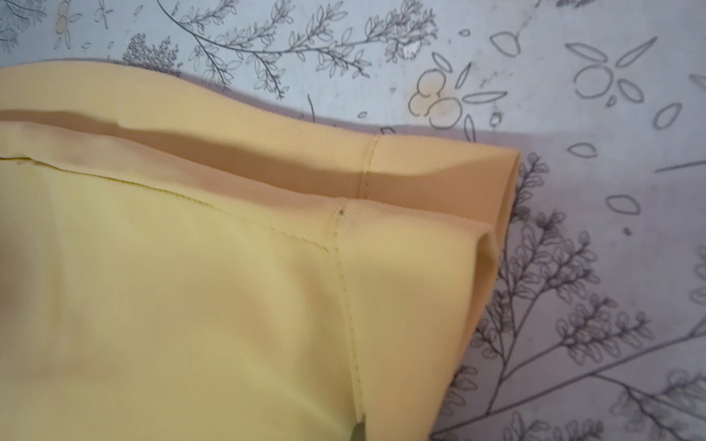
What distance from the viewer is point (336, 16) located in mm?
124

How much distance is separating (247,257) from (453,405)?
74 mm

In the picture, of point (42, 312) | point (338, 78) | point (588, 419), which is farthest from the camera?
point (42, 312)

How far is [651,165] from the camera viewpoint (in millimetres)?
78

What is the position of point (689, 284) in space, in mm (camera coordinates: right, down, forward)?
(74, 13, 72)

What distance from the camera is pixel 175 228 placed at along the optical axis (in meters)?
0.131

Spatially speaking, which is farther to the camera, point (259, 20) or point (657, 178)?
point (259, 20)

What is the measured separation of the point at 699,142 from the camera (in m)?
0.074

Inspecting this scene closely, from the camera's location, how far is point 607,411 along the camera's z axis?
76mm

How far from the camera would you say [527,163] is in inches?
3.57

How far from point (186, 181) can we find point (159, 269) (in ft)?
0.099

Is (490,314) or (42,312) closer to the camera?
(490,314)

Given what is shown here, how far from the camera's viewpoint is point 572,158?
86 mm

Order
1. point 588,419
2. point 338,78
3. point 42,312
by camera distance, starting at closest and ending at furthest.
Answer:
point 588,419 < point 338,78 < point 42,312

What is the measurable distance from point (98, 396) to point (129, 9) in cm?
15.4

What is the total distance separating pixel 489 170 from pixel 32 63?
23.7 cm

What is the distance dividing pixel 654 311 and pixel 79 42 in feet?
0.831

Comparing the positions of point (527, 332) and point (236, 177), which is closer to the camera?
point (527, 332)

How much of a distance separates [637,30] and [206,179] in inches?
5.11

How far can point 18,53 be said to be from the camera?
8.67 inches

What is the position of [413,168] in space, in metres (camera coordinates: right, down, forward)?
(0.018, -0.014, 0.102)

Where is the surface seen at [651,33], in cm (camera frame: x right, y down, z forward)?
(7.1, -4.1, 8.1)

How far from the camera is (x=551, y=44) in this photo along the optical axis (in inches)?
3.60
